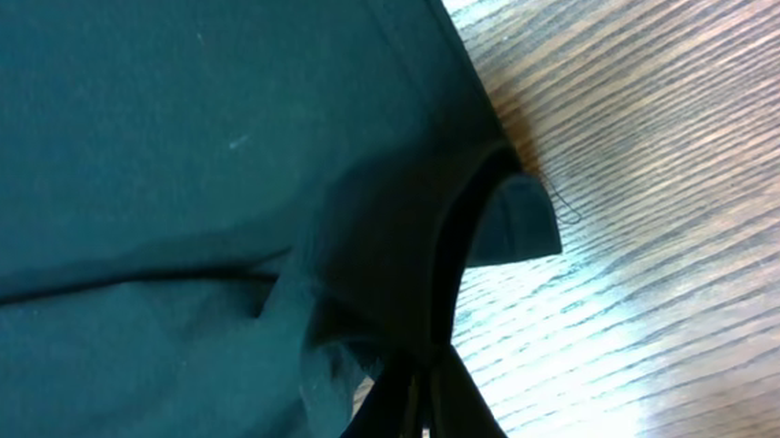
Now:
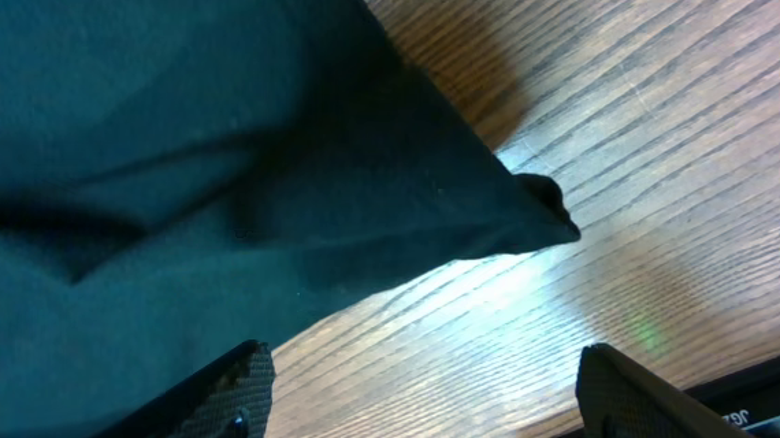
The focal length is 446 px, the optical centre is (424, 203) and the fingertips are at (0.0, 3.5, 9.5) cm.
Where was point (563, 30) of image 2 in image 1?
[694, 208]
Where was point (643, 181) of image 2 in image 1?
[762, 344]
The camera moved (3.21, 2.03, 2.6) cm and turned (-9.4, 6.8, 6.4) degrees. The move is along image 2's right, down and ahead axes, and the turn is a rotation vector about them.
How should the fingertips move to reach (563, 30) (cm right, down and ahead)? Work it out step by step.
Same point in image 1: (694, 208)
Lens distortion: small
Corrected for the turn = (694, 208) rotated by (9.4, -6.8, -6.4) degrees = (625, 110)
Disparity in y = 110 - 30 = 80 px
Pixels from centre = 110 - 203 = -93 px
Depth = (focal length * move down - pixels from centre * move ahead) / disparity = (446 * 2.03 - (-93) * 2.6) / 80 = (905.38 - (-241.8)) / 80 = 1147.18 / 80 = 14.3 cm
Right of the camera = (x - centre x) * depth / focal length = (563 - 424) * 14.3 / 446 = 4.5 cm
Down from the camera = (y - centre y) * depth / focal length = (30 - 203) * 14.3 / 446 = -5.5 cm
From the fingertips = (right, down, depth) - fingertips = (4.5, -5.5, 14.3) - (0.0, 3.5, 9.5) = (4.5, -9.0, 4.8) cm
Between the fingers? no
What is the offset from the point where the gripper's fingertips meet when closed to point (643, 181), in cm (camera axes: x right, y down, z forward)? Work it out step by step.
Same point in image 1: (762, 344)
Lens distortion: small
Corrected for the turn = (762, 344) rotated by (9.4, -6.8, -6.4) degrees = (685, 228)
Disparity in y = 228 - 181 = 47 px
Pixels from centre = 228 - 203 = 25 px
Depth = (focal length * move down - pixels from centre * move ahead) / disparity = (446 * 2.03 - 25 * 2.6) / 47 = (905.38 - 65) / 47 = 840.38 / 47 = 17.9 cm
Right of the camera = (x - centre x) * depth / focal length = (643 - 424) * 17.9 / 446 = 8.8 cm
Down from the camera = (y - centre y) * depth / focal length = (181 - 203) * 17.9 / 446 = -0.9 cm
From the fingertips = (right, down, depth) - fingertips = (8.8, -0.9, 17.9) - (0.0, 3.5, 9.5) = (8.8, -4.4, 8.4) cm
Between the fingers? no
